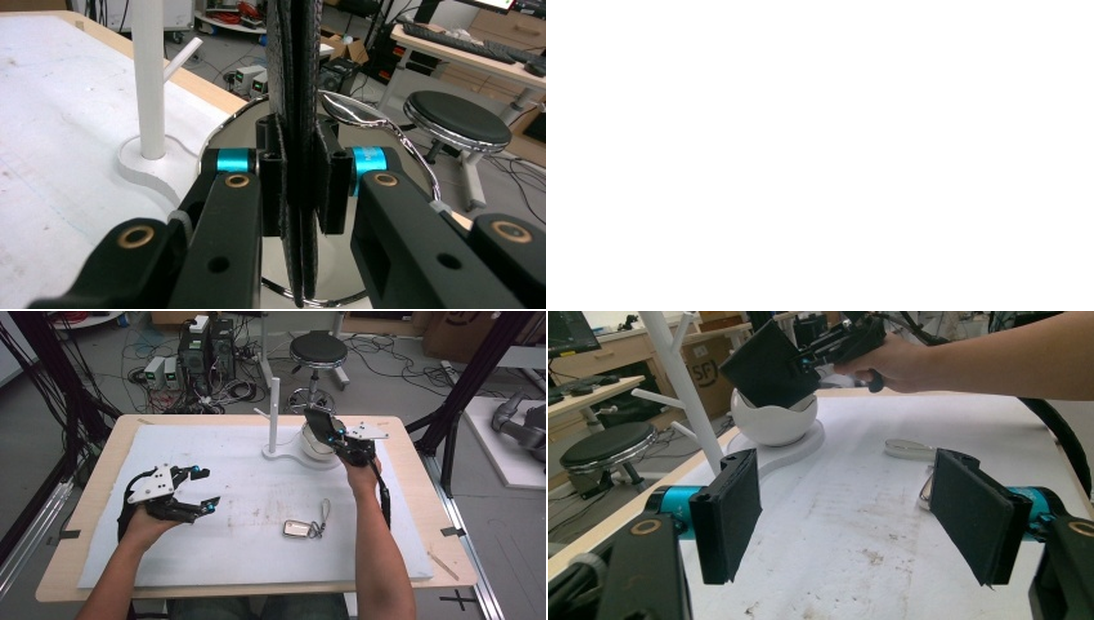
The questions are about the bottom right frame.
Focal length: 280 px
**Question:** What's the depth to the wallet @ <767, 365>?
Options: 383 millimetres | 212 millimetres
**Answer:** 383 millimetres

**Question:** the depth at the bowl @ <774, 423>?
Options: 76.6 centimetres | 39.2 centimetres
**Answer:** 39.2 centimetres

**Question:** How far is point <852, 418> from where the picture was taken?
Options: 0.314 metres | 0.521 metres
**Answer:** 0.521 metres

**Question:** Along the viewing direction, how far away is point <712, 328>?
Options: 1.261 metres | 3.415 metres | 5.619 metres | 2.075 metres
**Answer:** 2.075 metres

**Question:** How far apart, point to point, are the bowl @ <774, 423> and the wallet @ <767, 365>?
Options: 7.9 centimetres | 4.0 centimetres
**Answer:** 7.9 centimetres

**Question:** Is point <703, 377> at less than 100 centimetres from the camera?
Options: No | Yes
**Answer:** No

